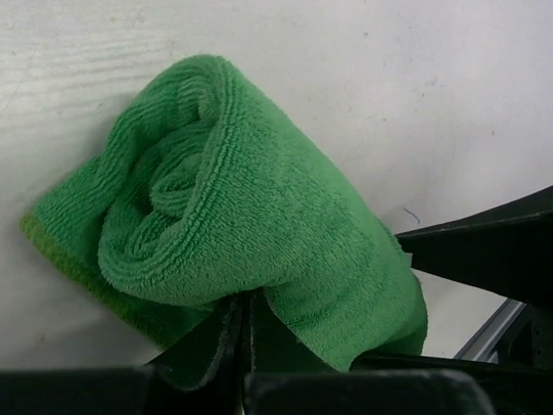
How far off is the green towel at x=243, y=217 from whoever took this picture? 10.2 centimeters from the camera.
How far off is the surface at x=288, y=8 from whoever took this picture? 18.4 centimeters from the camera.
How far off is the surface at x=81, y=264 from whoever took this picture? 12.6 centimeters from the camera.
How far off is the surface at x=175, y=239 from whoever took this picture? 10.3 centimeters from the camera.
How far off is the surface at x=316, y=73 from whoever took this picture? 19.8 centimeters from the camera.
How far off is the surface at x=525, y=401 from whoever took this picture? 11.8 centimeters from the camera.
